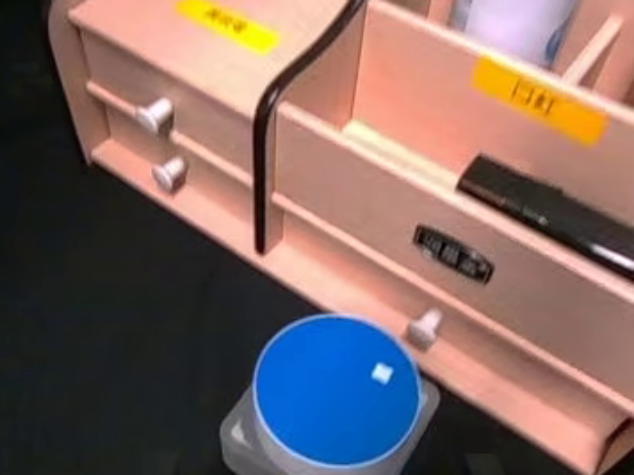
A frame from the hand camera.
| estimated depth of the surface at (166, 75) (inches) | 10.9 |
| the surface at (508, 118) observed depth (inches) | 10.4 |
| nearest pick (the surface at (341, 326), the surface at (171, 155)) | surface at (341, 326) |
| d(the surface at (171, 155), the surface at (508, 118)) (inches) | 5.9 |
